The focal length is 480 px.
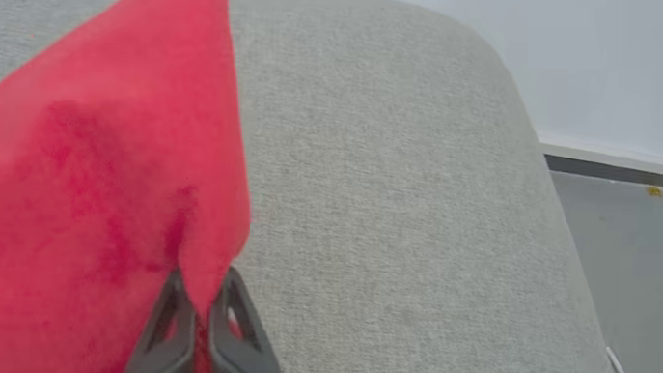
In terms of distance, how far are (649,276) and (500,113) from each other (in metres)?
0.61

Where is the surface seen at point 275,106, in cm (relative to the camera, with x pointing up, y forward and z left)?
(4.5, 28.0, 3.2)

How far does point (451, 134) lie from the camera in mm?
334

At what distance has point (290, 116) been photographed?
281mm

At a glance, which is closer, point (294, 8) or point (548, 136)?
point (294, 8)

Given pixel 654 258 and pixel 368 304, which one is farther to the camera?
pixel 654 258

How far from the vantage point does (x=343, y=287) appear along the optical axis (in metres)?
0.23

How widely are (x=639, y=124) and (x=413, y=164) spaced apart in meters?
0.62

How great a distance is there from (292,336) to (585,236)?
72.4 cm

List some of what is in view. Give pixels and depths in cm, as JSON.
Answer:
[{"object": "gray floor", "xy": [653, 307], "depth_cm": 78.4}]

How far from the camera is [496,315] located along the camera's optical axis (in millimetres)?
260

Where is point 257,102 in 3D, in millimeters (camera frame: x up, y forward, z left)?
(47, 275, 42)

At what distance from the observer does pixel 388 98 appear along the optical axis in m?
0.33

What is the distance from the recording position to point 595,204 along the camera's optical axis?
85.1 cm

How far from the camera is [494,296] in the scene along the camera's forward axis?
267mm

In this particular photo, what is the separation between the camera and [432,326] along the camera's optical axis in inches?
9.46

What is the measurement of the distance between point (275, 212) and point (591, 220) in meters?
0.73

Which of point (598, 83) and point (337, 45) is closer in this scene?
point (337, 45)
